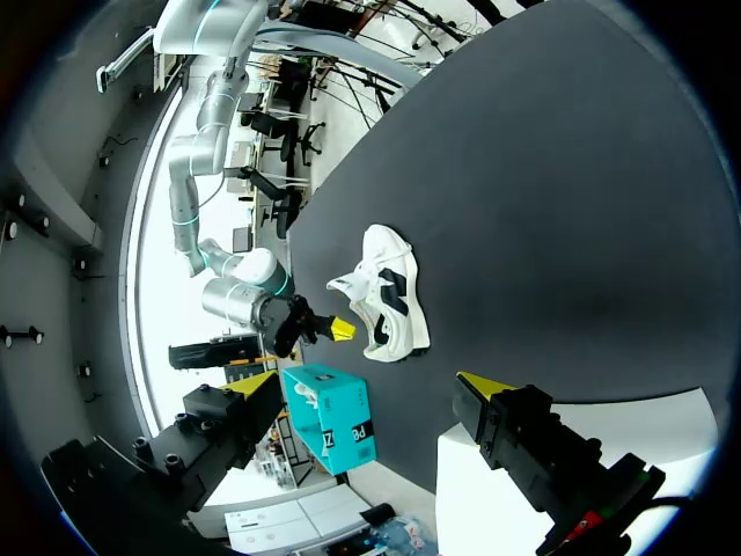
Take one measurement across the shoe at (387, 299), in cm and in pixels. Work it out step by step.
Physical size: about 21.2 cm
Endpoints: (362, 255), (414, 348)
Apparent size = sqrt((414 - 362)^2 + (348 - 255)^2) = 107 px
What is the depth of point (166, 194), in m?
2.577
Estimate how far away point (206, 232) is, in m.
2.911
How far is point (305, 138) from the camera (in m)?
2.892
